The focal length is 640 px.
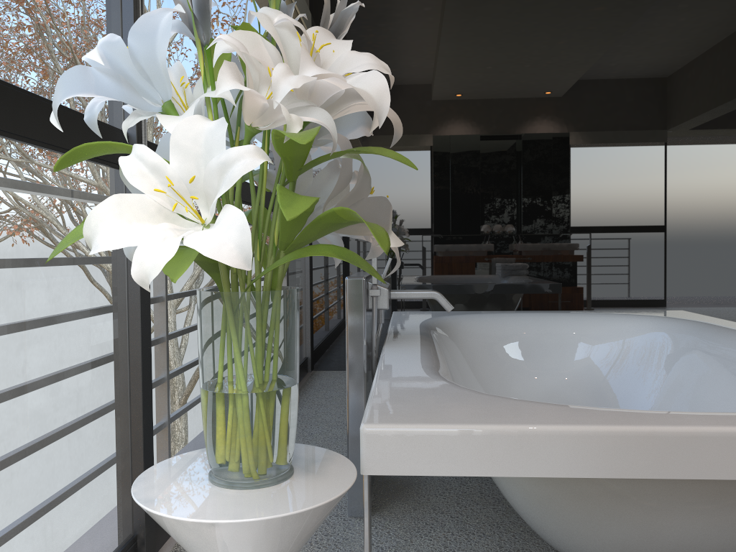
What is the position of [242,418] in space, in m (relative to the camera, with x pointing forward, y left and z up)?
(0.83, 0.16, -0.19)

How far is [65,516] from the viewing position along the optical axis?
189 centimetres

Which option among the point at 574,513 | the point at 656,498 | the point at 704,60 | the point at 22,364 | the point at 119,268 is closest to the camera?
the point at 656,498

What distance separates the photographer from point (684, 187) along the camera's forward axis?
13.2 ft

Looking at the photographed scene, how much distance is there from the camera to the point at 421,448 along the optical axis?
1.04 m

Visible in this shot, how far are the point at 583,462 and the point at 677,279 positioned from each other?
11.3ft

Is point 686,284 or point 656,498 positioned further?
point 686,284

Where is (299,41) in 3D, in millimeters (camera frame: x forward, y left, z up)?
(813, 88, 291)

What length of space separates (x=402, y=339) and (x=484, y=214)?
7.34ft

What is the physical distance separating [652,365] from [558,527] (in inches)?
52.7

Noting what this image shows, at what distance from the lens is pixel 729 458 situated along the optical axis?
1.01 m

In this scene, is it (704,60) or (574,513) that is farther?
(704,60)

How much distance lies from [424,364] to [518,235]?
2.67m

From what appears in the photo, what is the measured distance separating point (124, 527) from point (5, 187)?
1870mm

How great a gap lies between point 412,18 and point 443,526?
3.28 meters

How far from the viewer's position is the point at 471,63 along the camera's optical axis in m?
4.09

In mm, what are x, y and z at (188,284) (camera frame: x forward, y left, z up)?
(10030, 2822, -230)

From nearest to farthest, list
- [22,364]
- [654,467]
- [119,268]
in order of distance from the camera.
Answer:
1. [654,467]
2. [22,364]
3. [119,268]

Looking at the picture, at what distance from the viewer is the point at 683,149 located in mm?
4017

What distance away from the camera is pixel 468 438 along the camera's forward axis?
3.40ft

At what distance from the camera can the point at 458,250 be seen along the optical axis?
4129 mm

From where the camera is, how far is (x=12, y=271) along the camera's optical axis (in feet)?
6.39

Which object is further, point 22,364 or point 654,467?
point 22,364
